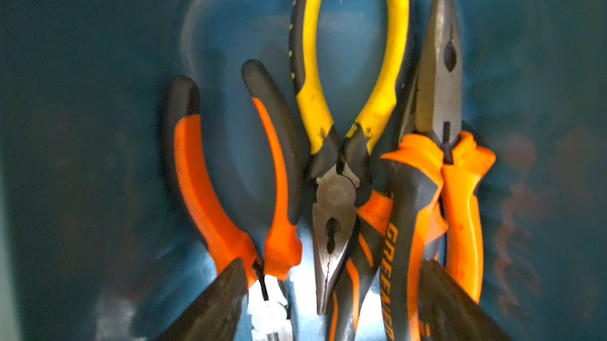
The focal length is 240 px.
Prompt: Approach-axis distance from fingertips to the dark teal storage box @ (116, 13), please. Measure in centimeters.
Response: Roughly 2.2 cm ahead of the tips.

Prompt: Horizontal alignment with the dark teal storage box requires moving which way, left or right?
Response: Hmm, left.

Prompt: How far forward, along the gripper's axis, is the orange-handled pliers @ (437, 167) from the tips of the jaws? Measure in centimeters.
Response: I'd say 1.8 cm.

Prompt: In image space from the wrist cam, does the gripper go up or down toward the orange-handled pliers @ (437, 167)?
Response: Up, in the image.

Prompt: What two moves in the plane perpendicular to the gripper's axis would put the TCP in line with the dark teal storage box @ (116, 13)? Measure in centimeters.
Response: You'd move 6.9 cm to the left and 8.8 cm up.

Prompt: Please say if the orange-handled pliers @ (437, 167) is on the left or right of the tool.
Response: Right, judging by the image.

